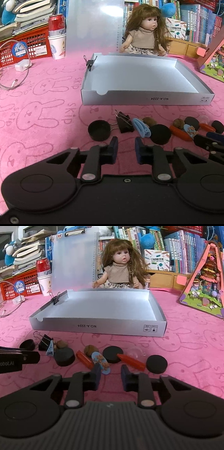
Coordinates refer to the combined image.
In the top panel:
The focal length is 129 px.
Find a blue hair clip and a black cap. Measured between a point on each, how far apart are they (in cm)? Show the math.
Blue hair clip: pixel (141, 128), depth ≈ 18.9 cm
Black cap: pixel (99, 130), depth ≈ 18.6 cm
Offset in the image plane ≈ 6.4 cm
Depth offset = 18.9 - 18.6 = 0.3 cm
Distance = √(offset in the image plane² + depth offset²) = √(6.4² + 0.3²) = 6.4 cm
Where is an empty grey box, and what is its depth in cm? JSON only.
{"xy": [145, 101], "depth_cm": 24.3}
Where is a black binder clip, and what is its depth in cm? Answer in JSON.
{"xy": [125, 121], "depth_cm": 19.8}
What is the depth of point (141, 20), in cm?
38.2
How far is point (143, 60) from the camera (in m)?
0.409
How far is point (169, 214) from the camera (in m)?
0.035
